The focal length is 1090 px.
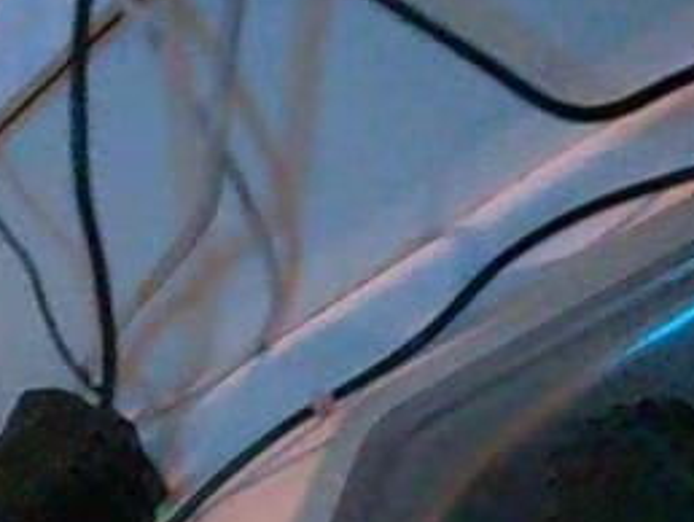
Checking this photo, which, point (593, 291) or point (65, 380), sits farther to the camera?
point (65, 380)

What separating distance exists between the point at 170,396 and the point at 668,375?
0.268 meters

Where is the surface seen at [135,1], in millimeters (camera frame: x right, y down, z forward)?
(-89, -109, 452)

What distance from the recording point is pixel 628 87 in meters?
0.438

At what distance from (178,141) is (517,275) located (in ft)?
0.531

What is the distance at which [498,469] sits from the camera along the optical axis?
368 mm

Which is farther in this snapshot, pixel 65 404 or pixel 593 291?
pixel 593 291

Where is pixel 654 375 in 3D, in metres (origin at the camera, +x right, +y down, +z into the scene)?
(0.105, 0.039, 0.370)

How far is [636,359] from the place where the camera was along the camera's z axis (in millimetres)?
370

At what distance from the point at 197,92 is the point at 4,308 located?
163mm

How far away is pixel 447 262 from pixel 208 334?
128mm

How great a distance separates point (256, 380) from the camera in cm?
52.3

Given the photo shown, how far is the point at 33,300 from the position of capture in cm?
53.1

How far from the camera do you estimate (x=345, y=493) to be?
40.8 centimetres

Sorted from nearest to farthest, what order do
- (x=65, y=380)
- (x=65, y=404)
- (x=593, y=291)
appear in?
(x=65, y=404) < (x=593, y=291) < (x=65, y=380)

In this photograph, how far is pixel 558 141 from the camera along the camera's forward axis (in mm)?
456

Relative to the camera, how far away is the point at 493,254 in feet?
1.550

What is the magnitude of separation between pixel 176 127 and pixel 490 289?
15.7 cm

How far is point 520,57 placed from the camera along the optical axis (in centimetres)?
44.0

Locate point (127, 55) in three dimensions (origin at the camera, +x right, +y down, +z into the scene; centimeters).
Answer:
(-9.6, -8.9, 46.5)

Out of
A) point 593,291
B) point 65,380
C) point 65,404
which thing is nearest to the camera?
point 65,404

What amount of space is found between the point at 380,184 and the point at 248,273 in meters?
0.079

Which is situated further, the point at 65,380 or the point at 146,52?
the point at 65,380
